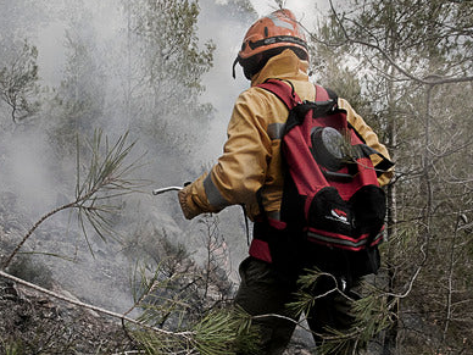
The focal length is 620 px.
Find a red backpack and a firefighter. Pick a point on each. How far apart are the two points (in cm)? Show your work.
Red backpack: at (326, 189), depth ≈ 170.1 cm
Firefighter: at (280, 276), depth ≈ 189.1 cm
Offset in the image plane ≈ 26.8 cm
Depth offset = 189.1 − 170.1 = 19.0 cm
Distance = √(offset in the image plane² + depth offset²) = √(26.8² + 19.0²) = 32.9 cm
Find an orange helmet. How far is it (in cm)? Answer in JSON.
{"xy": [271, 39], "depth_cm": 182.4}
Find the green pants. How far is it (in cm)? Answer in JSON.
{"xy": [332, 350], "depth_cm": 178.3}
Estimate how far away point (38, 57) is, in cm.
225.8
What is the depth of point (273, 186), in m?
1.779
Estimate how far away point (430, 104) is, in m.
2.048
